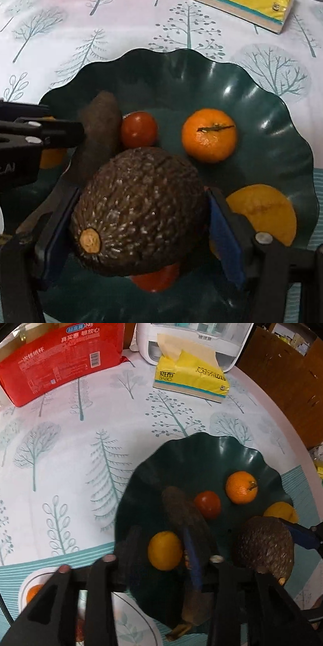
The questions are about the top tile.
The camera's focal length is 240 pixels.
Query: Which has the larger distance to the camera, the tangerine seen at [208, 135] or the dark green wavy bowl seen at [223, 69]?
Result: The farther one is the dark green wavy bowl.
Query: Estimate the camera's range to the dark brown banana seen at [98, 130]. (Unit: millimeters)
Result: It's 161 millimeters away.
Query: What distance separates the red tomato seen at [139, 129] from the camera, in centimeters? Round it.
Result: 17 centimeters or so.
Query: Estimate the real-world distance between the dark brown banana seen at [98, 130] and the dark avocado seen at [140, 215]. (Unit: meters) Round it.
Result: Straight line: 0.09 meters.
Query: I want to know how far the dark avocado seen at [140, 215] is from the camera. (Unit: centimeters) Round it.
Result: 8 centimeters from the camera.
